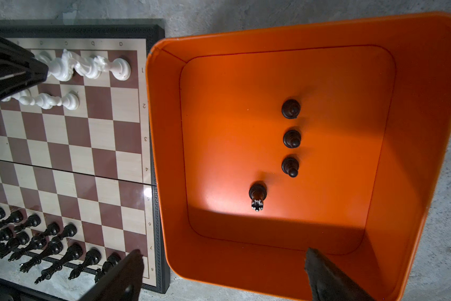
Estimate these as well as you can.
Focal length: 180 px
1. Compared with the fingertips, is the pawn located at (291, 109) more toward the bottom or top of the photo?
Top
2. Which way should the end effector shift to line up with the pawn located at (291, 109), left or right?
Right
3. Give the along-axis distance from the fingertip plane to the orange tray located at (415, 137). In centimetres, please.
Approximately 4.8 centimetres
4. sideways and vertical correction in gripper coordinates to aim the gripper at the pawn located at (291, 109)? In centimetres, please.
5.9 centimetres to the right, 5.3 centimetres up
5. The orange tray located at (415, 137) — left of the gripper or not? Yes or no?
No
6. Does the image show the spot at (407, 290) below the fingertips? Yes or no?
Yes
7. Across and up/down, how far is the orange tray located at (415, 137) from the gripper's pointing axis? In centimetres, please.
12.8 centimetres to the right, 4.5 centimetres up
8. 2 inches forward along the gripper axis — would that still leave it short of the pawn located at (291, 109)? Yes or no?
Yes
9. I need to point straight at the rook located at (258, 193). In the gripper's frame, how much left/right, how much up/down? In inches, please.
1.4 inches to the right, 0.8 inches down
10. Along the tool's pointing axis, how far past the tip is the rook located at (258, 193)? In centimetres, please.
Approximately 7.9 centimetres
